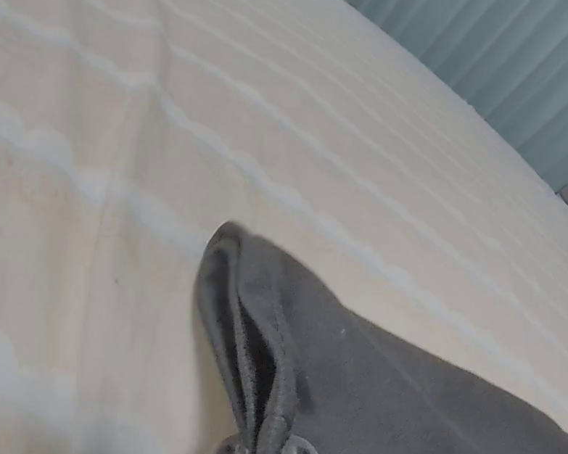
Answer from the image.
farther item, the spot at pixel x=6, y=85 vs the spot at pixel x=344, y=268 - The spot at pixel x=344, y=268.
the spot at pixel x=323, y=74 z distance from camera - 0.389 m.
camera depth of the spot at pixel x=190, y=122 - 0.199 m.
